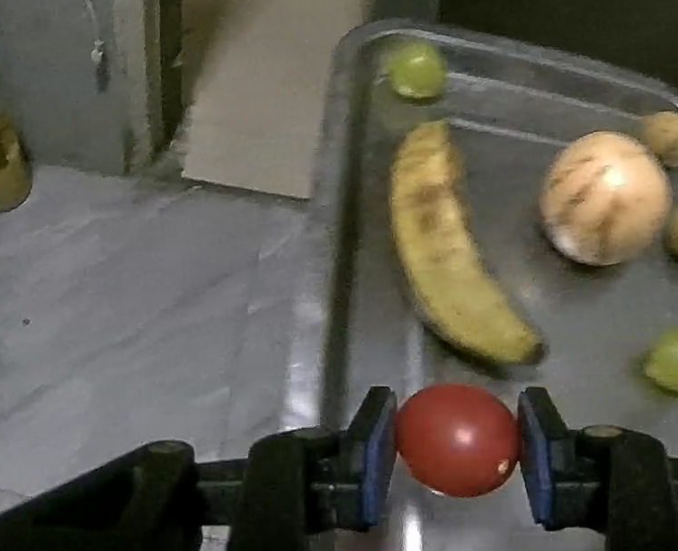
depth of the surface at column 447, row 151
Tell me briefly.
Estimated at 247 millimeters.

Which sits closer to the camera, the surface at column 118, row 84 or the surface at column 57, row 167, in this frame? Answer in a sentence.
The surface at column 118, row 84 sits closer.

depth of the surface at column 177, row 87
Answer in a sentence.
The depth is 1176 millimeters.

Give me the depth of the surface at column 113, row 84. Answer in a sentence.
The surface at column 113, row 84 sits about 1005 millimeters away.

